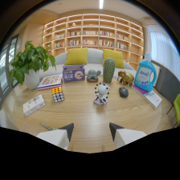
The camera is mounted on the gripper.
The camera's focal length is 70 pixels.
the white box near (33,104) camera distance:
0.252 meters
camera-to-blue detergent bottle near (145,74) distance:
0.353 meters
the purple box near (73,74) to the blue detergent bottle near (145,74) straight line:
0.514 meters
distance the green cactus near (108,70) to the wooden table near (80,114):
0.329 meters
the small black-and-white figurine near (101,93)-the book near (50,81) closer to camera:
the small black-and-white figurine
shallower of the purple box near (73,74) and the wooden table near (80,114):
the wooden table
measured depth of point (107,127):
0.222 meters
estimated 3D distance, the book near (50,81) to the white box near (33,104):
0.251 meters
